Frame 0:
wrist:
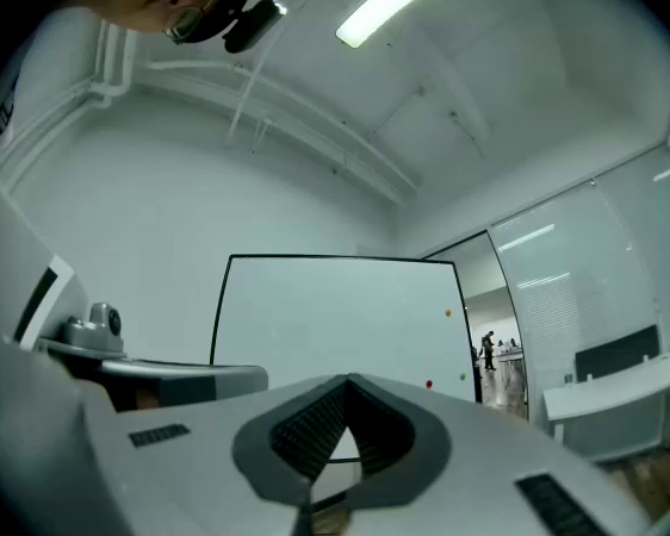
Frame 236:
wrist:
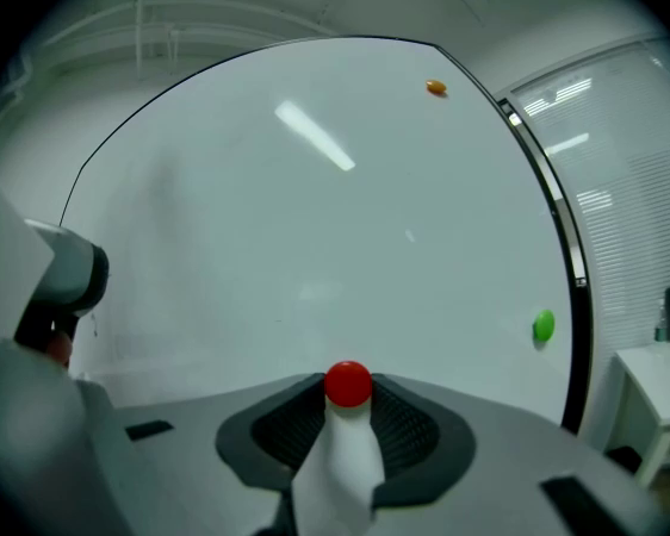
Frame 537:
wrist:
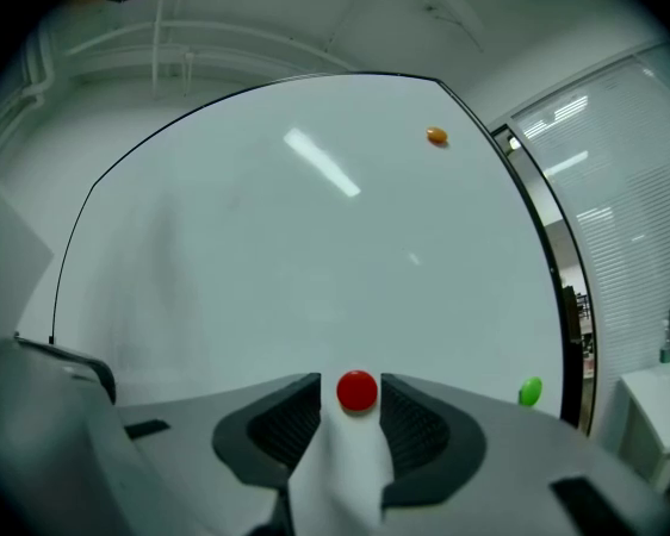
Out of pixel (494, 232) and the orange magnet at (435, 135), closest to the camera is pixel (494, 232).
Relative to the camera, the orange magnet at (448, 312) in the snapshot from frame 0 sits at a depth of 74.4 cm.
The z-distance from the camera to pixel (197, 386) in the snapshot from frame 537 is 12.3 cm.
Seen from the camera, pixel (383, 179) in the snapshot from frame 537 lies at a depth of 17.2 cm.
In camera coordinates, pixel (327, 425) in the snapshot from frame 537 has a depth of 10.7 cm.
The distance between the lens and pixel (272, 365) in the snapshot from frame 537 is 12.6 cm.
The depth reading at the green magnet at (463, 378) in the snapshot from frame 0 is 60.4 cm.
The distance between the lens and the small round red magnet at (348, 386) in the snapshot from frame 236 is 9.6 cm.
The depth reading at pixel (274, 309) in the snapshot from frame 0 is 72.0 cm.
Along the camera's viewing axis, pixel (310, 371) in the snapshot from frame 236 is 11.0 cm out.
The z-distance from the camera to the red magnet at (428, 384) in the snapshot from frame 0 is 59.9 cm.
